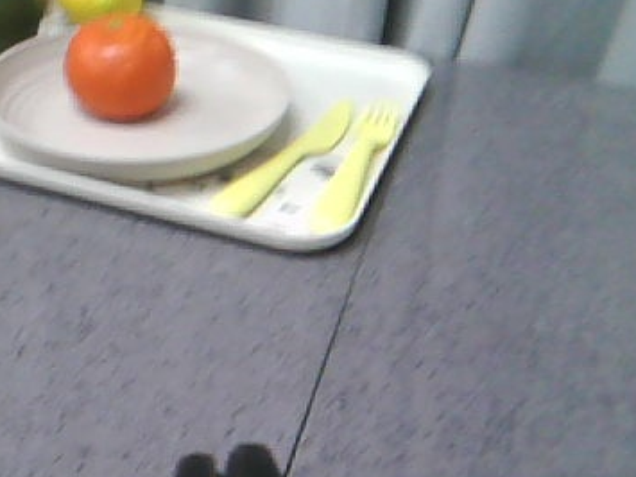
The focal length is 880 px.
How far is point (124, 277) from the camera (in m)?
0.451
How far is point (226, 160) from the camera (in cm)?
51.4
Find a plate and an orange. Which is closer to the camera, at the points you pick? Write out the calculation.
Plate: at (230, 99), depth ≈ 61.5 cm
Orange: at (119, 58), depth ≈ 53.8 cm
Compare the depths: 53.8 < 61.5
Answer: orange
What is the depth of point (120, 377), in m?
0.389
